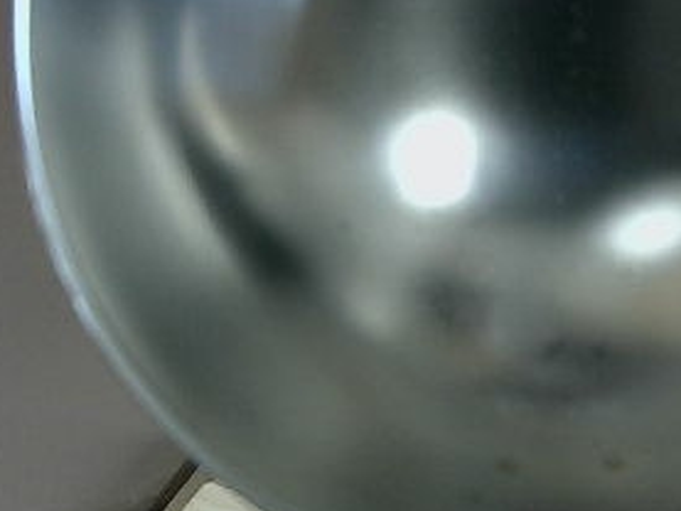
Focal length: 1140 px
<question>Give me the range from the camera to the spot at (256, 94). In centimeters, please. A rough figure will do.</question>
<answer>17 cm</answer>
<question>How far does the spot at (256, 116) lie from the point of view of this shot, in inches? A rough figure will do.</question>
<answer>6 in</answer>
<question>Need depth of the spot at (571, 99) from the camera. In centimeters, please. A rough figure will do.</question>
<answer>16 cm</answer>
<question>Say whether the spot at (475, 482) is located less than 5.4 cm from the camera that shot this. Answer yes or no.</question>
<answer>No</answer>
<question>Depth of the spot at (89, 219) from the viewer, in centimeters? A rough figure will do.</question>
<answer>15 cm</answer>
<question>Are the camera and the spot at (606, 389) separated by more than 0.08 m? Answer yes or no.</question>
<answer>Yes</answer>
